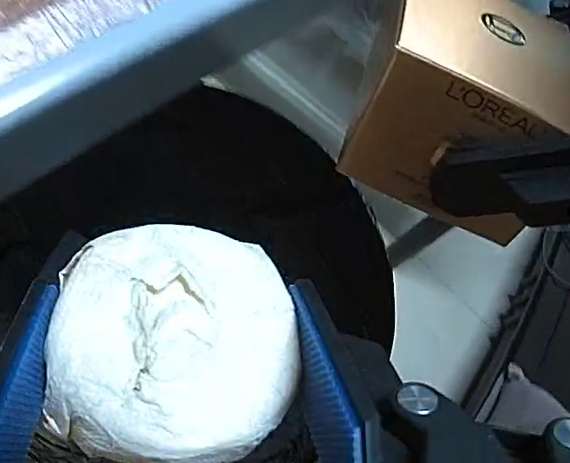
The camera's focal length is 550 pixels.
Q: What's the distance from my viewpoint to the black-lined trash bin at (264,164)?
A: 331mm
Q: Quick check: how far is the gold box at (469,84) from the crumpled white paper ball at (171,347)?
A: 85mm
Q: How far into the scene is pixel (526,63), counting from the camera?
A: 127mm
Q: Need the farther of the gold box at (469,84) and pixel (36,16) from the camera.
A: Pixel (36,16)
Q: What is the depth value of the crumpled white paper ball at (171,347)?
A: 99mm
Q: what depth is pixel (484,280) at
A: 1138mm
